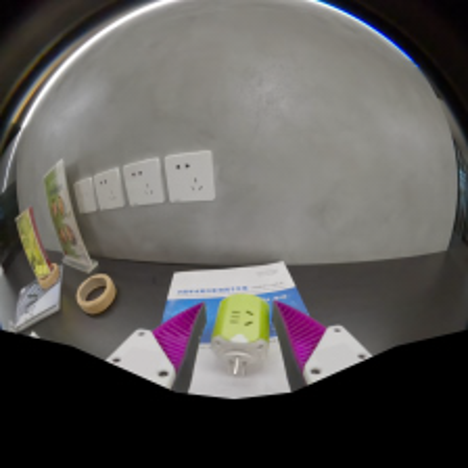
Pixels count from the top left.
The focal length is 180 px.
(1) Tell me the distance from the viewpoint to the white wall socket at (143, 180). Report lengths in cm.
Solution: About 31.6 cm.
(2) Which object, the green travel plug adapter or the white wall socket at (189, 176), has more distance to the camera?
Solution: The white wall socket.
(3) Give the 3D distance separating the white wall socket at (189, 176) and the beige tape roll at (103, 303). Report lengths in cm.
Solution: About 29.1 cm.
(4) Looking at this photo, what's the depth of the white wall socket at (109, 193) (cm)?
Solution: About 33.3 cm.
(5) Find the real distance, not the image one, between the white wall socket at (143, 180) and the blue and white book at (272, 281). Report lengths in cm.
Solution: About 30.6 cm.
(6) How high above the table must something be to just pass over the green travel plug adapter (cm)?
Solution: About 8.6 cm.
